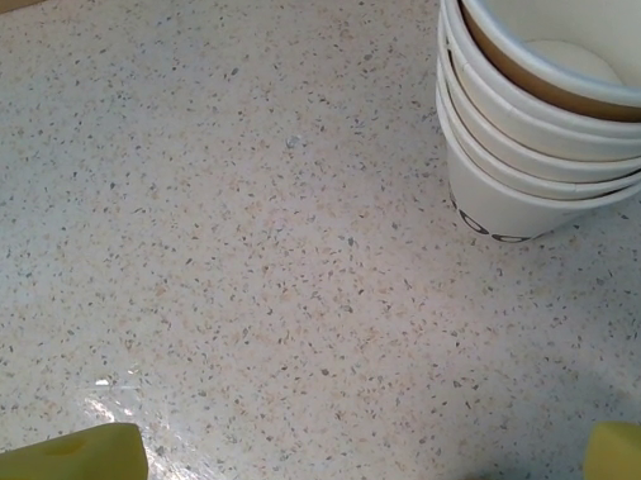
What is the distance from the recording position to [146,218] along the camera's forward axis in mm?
311

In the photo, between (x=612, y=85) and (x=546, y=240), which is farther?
(x=546, y=240)

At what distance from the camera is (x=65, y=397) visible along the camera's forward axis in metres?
0.29

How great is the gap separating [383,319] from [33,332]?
20.9 centimetres

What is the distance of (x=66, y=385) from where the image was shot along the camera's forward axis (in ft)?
0.96

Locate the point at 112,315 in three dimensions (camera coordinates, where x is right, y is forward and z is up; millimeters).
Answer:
(-122, 299, -45)

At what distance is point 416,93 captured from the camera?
0.984 feet

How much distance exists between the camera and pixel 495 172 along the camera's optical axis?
0.16 meters

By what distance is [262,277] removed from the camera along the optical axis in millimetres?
288

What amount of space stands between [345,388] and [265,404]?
45 millimetres

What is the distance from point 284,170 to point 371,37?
0.332 feet

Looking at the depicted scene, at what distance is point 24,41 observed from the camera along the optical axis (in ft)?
1.18

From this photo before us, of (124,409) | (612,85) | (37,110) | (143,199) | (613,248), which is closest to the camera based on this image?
(612,85)

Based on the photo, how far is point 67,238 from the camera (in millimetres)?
317

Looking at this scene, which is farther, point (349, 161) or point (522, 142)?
point (349, 161)

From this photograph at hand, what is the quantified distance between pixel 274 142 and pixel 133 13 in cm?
14.2

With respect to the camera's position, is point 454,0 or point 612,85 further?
point 454,0

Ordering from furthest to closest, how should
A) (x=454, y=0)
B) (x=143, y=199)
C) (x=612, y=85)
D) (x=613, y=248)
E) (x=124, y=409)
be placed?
(x=143, y=199) > (x=124, y=409) > (x=613, y=248) > (x=454, y=0) > (x=612, y=85)

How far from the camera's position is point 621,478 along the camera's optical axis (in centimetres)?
7.6

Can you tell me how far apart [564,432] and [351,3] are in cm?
28.3

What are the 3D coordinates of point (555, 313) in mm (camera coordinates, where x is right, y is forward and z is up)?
(126, 255, -39)

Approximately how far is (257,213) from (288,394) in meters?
0.11

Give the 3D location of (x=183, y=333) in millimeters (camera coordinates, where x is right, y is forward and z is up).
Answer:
(-79, 289, -54)
